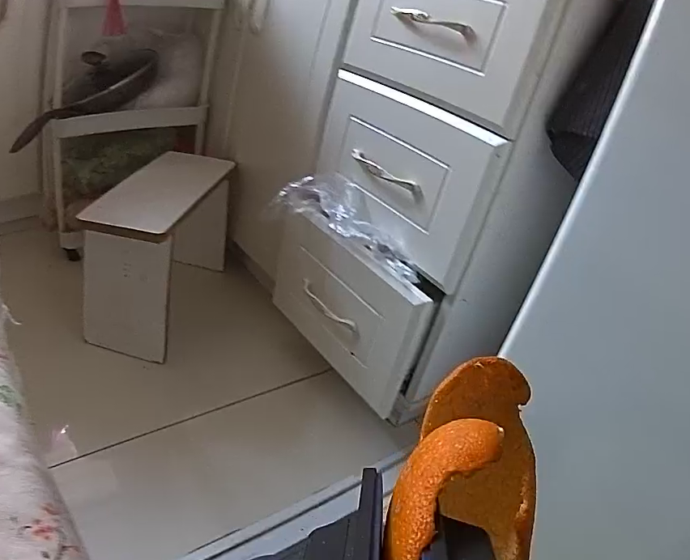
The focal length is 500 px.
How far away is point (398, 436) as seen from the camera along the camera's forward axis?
2.660 feet

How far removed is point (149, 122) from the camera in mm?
1013

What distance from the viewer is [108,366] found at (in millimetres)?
808

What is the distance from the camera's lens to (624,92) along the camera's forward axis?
0.30 meters

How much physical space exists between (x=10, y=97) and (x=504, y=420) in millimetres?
1287

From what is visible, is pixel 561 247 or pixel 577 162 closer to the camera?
pixel 561 247

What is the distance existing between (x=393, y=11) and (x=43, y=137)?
0.89 metres

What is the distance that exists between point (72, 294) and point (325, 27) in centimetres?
71.4

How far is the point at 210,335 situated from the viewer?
93.3 cm

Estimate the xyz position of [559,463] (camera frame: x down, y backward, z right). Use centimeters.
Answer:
(15.4, -37.9, 18.4)

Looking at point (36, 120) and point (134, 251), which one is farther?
point (36, 120)

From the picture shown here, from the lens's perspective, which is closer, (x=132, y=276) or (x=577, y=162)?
(x=577, y=162)

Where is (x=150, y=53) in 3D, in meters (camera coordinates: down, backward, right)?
(-0.527, -0.994, -0.444)

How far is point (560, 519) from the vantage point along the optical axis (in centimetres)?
38.3

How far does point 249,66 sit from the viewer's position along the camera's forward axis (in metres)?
0.95

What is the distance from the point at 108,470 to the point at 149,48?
0.89 m

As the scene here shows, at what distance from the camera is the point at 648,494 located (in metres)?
0.31

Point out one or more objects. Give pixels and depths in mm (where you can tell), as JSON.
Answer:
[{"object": "small white stool", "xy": [151, 237], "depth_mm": 724}, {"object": "curled orange peel", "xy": [466, 480]}]
